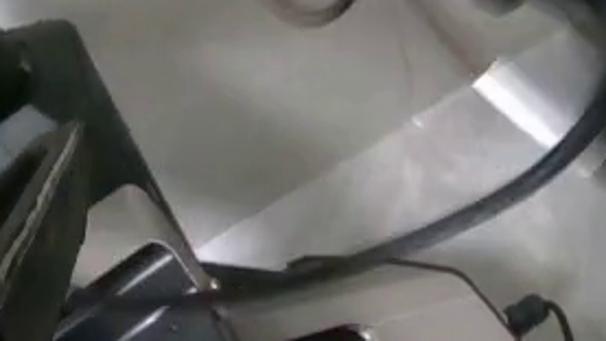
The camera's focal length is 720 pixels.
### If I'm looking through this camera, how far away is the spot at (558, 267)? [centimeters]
79.6 centimeters.

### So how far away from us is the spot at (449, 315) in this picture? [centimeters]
60.3 centimeters.

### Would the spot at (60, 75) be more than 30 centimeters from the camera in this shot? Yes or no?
Yes.

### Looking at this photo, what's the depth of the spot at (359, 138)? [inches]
37.7 inches.

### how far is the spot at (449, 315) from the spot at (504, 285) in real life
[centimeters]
22.4 centimeters.

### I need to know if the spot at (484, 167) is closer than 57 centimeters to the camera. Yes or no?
No.

